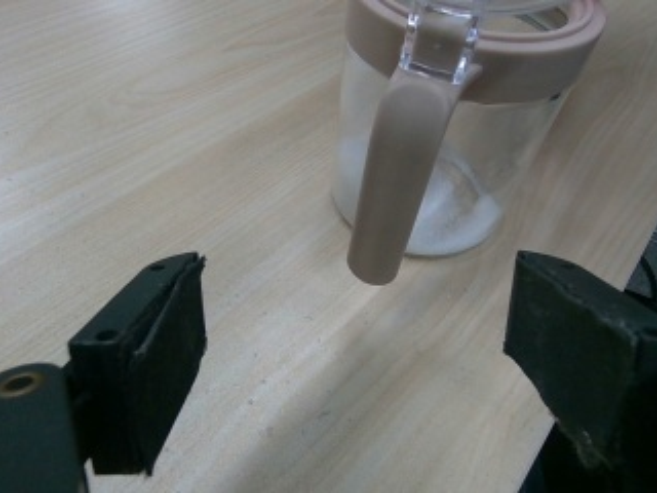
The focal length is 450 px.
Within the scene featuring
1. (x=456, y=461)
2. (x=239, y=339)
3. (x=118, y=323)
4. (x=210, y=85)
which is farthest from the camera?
(x=210, y=85)

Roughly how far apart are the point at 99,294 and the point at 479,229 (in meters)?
0.154

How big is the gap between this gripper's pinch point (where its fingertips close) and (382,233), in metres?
0.025

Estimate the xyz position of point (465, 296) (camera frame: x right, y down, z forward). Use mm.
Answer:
(56, 21, 183)

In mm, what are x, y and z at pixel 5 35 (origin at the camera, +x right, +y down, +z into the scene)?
(-208, -135, 281)

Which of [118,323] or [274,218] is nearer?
[118,323]

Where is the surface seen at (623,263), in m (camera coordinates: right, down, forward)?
(0.132, 0.008, 0.199)

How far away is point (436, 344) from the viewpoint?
6.61 inches

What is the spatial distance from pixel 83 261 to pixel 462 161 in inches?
5.97

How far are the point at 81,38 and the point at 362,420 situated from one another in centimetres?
29.4

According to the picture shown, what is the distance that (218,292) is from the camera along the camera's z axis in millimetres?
175

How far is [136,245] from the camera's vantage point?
7.31 inches

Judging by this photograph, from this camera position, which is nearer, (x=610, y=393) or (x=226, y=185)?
(x=610, y=393)

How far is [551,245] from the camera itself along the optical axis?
203mm

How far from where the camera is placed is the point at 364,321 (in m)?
0.172

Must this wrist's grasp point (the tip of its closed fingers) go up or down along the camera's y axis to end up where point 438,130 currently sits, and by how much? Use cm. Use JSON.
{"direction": "up", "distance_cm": 3.6}

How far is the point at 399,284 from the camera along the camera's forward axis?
184mm

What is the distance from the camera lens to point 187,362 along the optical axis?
8.7cm

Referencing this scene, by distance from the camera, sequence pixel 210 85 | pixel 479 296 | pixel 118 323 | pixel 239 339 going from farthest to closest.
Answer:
1. pixel 210 85
2. pixel 479 296
3. pixel 239 339
4. pixel 118 323

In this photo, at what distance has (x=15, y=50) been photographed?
0.271 meters

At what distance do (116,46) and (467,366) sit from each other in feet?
0.924

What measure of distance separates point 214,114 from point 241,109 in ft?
0.049

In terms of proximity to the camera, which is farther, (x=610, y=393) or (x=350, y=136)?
(x=350, y=136)

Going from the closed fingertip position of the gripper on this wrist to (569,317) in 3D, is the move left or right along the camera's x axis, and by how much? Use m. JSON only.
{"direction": "right", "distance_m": 0.035}

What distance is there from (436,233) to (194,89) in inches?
6.70

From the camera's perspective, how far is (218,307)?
0.560ft

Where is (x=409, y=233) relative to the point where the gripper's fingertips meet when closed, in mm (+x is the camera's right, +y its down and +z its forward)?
(17, -12, 23)
